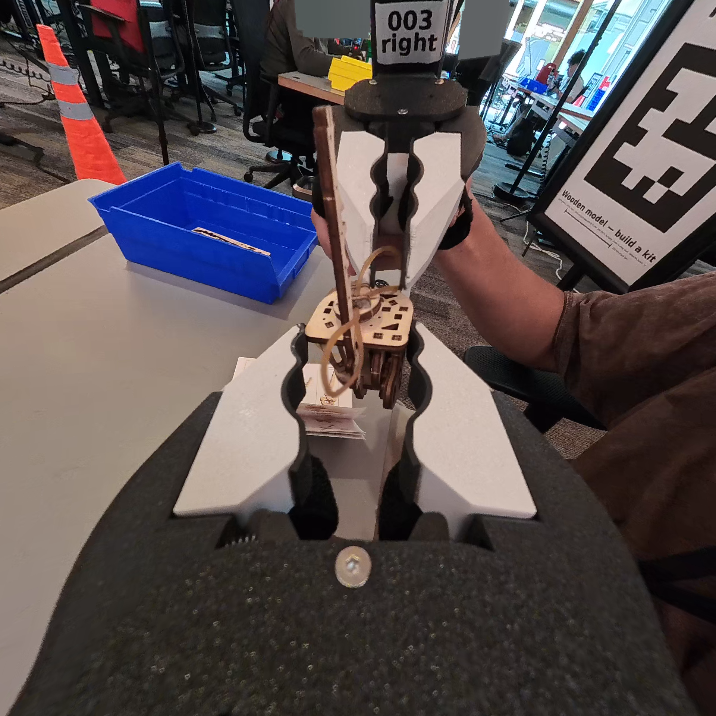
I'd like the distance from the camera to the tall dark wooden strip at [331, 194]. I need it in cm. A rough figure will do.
The camera is 8 cm from the tall dark wooden strip at [331, 194].
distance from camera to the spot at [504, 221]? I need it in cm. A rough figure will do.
It's roughly 278 cm from the lens.
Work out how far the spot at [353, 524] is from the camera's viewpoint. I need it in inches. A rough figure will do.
It's 13 in away.
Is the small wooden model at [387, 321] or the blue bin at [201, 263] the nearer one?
Pretty sure it's the small wooden model.
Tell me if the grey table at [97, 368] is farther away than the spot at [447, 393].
yes
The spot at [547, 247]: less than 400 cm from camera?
yes
